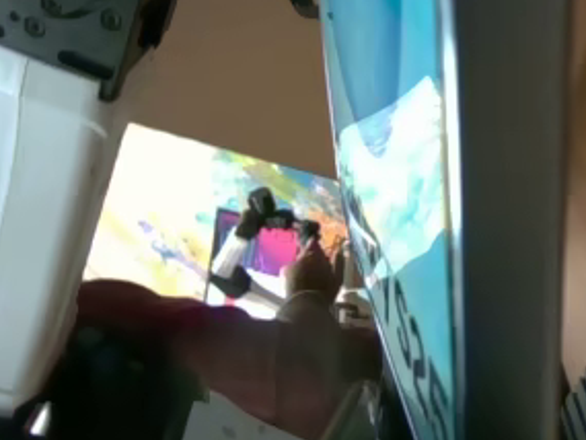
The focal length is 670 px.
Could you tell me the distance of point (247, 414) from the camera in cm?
39.3

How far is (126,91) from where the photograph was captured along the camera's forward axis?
0.24 meters

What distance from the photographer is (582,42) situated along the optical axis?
29.99 inches

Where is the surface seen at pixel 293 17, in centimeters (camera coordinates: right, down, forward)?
(0.2, -24.3, 79.6)

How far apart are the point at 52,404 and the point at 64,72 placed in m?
0.18

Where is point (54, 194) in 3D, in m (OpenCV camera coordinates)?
(-0.086, -0.010, 0.263)

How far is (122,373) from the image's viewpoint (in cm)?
37.6

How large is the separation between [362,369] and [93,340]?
0.561 feet

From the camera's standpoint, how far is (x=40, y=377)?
0.33 meters

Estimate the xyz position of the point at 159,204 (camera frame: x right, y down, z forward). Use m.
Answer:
(-0.460, -0.061, 2.484)

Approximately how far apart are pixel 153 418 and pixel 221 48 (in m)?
0.56

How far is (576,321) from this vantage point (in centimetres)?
66.2

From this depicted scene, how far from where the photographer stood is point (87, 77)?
0.765 ft

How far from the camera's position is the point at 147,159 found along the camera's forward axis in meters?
2.42

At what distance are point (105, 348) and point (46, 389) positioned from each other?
3.9 centimetres

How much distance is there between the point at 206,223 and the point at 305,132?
5.411 ft

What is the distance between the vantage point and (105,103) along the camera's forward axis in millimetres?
239

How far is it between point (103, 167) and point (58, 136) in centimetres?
2.0
